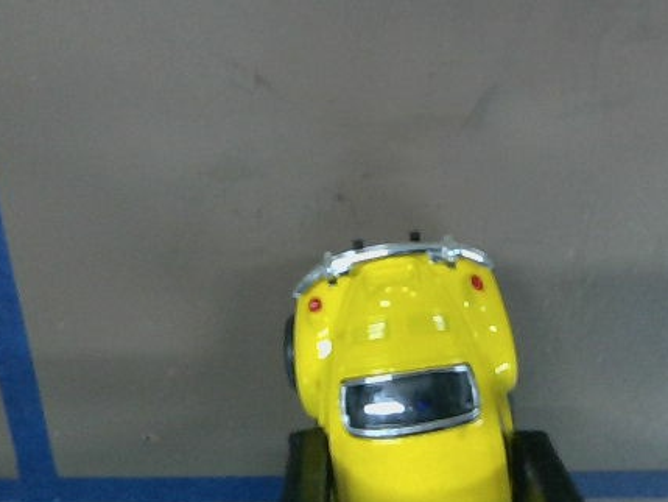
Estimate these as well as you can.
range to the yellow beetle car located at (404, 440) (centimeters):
14.0
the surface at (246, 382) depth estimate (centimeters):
19.2
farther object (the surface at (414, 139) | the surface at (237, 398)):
surface at (237, 398)
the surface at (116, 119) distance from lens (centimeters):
16.1
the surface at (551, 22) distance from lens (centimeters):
14.8
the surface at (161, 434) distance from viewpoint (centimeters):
20.1
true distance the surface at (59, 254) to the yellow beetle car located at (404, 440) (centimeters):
9.4
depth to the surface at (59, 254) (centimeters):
17.7
